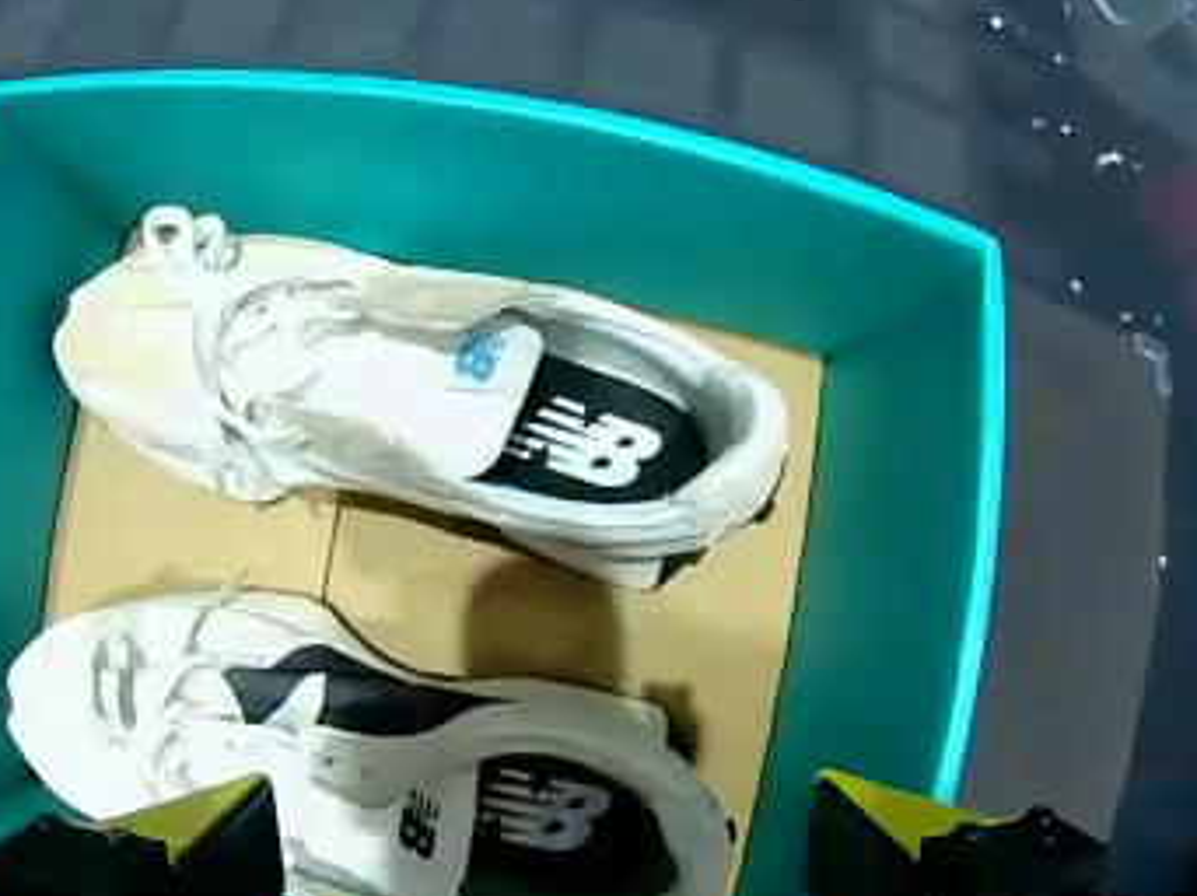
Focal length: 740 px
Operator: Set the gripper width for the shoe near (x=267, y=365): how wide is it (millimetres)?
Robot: 77 millimetres.
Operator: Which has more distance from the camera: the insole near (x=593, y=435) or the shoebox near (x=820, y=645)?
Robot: The shoebox.
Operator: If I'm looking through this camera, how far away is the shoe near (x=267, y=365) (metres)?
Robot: 0.226 metres.
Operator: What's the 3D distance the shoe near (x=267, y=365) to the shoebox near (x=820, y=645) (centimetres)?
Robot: 24.4 centimetres.
